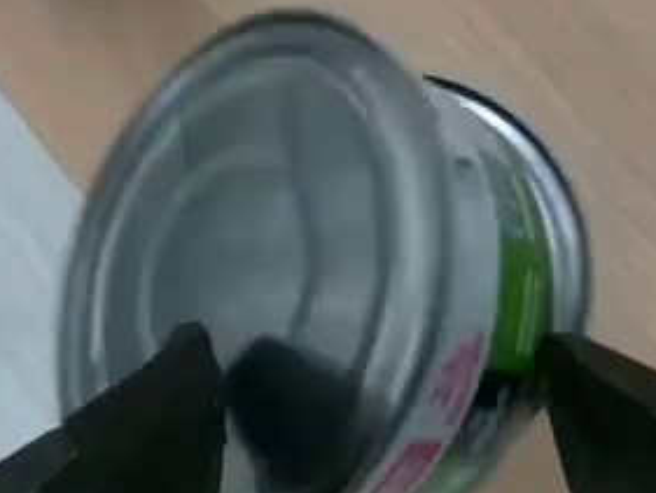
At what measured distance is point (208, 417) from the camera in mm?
94

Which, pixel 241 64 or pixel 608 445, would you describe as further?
pixel 241 64

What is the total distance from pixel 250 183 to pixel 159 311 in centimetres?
2.5

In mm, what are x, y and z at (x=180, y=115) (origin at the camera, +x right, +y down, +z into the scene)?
(-24, -21, 122)

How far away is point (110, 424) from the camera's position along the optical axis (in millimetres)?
76

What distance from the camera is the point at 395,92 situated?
10.1 centimetres

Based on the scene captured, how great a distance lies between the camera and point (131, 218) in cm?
12.5

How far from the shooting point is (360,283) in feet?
0.32

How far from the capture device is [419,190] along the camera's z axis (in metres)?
0.10

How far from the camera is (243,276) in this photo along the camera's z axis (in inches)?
4.33

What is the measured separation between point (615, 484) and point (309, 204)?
5.2cm

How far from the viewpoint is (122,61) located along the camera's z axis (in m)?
0.25

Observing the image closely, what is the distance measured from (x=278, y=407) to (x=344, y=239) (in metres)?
0.02

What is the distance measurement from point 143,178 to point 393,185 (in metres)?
0.05

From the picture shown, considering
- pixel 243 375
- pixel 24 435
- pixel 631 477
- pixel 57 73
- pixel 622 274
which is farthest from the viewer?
pixel 24 435

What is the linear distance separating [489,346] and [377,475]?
0.02 meters

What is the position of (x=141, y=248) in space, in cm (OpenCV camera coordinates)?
(-3.0, 0.0, 12.3)

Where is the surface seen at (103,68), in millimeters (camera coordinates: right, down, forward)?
(-73, -58, 247)

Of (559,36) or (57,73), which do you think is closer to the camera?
(559,36)

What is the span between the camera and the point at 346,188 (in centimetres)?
10.2

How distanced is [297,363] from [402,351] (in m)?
0.02

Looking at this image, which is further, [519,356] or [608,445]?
[519,356]

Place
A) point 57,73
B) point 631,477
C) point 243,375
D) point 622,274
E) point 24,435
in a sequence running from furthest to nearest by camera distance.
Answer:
point 24,435
point 57,73
point 622,274
point 243,375
point 631,477
